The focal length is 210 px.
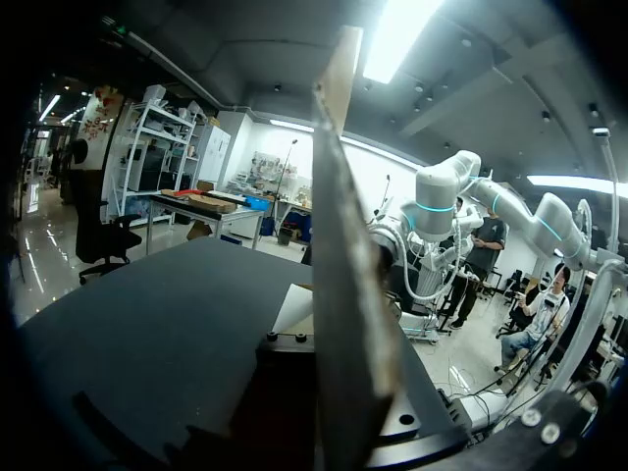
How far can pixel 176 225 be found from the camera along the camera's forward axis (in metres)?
2.829

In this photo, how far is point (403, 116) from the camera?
341.0 cm

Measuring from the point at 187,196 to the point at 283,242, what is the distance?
8.397 ft

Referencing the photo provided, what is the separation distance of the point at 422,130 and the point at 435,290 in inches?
142.69

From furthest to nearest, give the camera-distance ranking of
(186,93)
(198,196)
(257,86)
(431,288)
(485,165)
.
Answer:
1. (485,165)
2. (257,86)
3. (186,93)
4. (431,288)
5. (198,196)

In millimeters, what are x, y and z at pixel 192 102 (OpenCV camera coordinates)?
(-2060, -2220, 2211)

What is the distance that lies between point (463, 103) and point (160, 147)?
415.7cm

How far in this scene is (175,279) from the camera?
38.0cm

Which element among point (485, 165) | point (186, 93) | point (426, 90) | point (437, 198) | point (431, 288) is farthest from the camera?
point (485, 165)

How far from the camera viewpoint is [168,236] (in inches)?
89.53

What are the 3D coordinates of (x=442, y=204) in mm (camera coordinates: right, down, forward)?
(282, -91, 428)

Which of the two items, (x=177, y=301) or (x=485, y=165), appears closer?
(x=177, y=301)

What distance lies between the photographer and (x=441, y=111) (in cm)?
227.4

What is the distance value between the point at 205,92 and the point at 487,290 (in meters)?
7.782

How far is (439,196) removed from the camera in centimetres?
42.1

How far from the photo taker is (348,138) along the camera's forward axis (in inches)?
161.94

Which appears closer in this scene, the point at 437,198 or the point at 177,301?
the point at 177,301

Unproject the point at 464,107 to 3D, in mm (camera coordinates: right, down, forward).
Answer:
(2274, -2179, 2195)

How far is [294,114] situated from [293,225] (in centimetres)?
238.3

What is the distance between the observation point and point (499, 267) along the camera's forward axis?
3799 mm

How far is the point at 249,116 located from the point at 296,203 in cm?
229.0

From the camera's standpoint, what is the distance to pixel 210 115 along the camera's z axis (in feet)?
10.792
